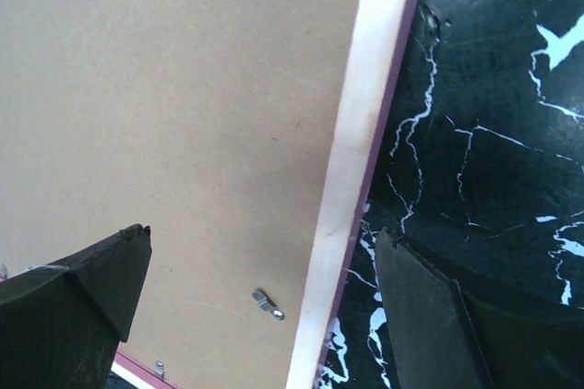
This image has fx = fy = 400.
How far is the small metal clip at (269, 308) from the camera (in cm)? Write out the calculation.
True size ≈ 2.3 cm
Opposite edges: (253, 291), (281, 320)
Size in the image = √((281 - 253)² + (320 - 291)²) = 40 px
Distance from the camera = focal length × true size / size in the image = 400 × 2.3 / 40 = 23.0 cm
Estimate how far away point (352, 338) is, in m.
0.220
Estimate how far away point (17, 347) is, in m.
0.074
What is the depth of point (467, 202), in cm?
16.2
